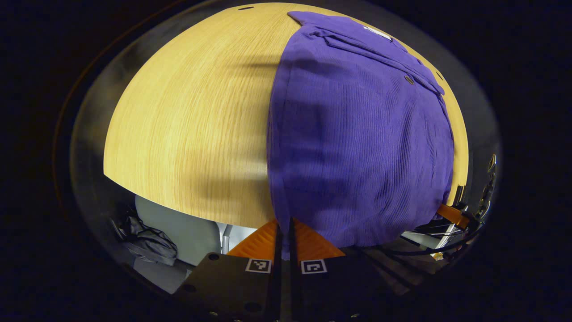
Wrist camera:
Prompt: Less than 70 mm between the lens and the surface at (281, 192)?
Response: no

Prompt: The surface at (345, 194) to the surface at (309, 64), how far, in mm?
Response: About 173 mm apart.

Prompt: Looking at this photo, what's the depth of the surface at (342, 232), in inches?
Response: I'd say 5.1 in.

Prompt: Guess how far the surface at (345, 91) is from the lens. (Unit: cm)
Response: I'd say 13.1 cm.

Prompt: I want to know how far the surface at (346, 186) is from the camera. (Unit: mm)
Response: Close to 131 mm.

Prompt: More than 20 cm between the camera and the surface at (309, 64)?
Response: no

